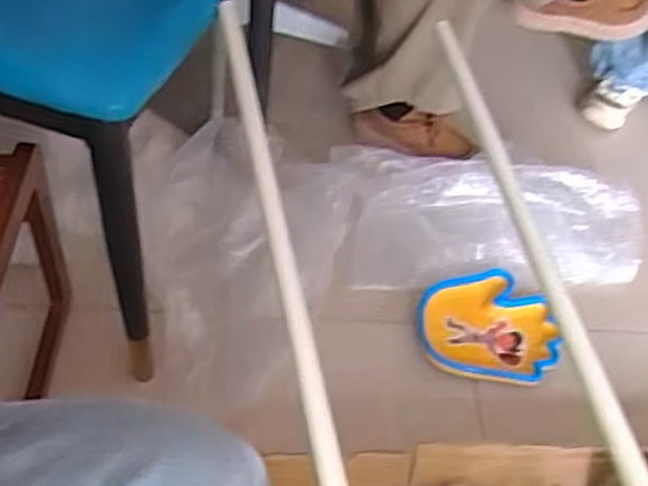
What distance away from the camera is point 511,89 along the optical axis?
1.386 m

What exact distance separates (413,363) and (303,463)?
243 mm

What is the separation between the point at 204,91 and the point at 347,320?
433mm

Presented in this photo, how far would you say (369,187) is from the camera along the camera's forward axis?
1.115 metres

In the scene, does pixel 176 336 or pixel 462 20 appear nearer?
pixel 176 336

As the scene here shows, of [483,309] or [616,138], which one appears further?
[616,138]

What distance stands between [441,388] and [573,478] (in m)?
0.188

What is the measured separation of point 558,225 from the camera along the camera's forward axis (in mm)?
1111

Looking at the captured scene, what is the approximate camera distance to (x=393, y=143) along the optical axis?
122.2 cm

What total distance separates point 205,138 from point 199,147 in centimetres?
1.5

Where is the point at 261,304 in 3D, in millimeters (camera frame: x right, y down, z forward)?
(-77, 76, 949)

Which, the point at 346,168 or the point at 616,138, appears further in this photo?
the point at 616,138

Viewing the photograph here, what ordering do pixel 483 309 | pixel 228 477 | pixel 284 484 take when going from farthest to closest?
pixel 483 309 → pixel 284 484 → pixel 228 477

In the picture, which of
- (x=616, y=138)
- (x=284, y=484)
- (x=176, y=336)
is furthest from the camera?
(x=616, y=138)

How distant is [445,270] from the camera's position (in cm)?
107.1

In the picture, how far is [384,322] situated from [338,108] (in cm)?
59.4

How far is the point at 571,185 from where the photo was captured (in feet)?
3.767

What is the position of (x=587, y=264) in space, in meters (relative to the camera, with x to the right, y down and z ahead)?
(0.367, 0.030, 1.083)

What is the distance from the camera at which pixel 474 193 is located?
3.704ft

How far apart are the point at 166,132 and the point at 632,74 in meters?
0.795

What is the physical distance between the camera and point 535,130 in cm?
144.2

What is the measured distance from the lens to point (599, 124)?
53.19 inches

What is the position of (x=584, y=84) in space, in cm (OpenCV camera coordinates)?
(46.3, -28.2, 137.7)
